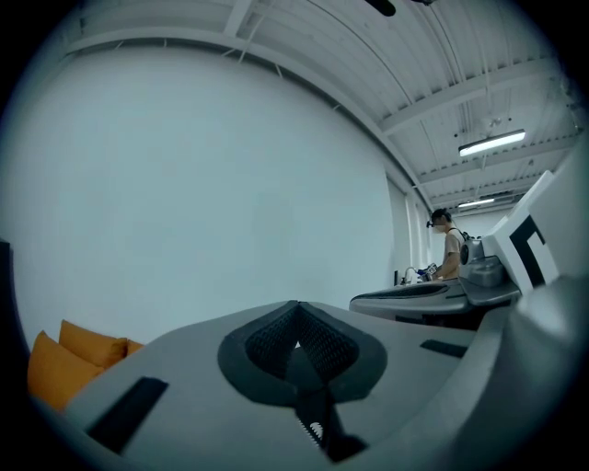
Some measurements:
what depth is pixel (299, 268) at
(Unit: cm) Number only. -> 70.7
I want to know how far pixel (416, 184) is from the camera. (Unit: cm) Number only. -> 194.3
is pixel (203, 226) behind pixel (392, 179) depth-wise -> No.
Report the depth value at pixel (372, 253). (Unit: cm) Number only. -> 107.8
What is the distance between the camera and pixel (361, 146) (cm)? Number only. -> 116.4
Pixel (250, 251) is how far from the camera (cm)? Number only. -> 59.0
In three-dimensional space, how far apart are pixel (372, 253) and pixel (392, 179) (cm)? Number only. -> 149.5
